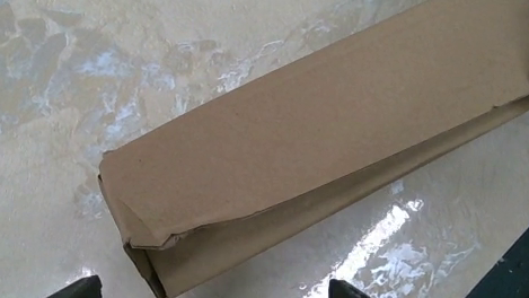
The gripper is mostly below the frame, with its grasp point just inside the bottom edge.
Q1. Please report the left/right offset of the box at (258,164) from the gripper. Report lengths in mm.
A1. Close to 16 mm to the right.

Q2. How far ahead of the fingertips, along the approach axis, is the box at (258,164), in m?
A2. 0.031 m forward.

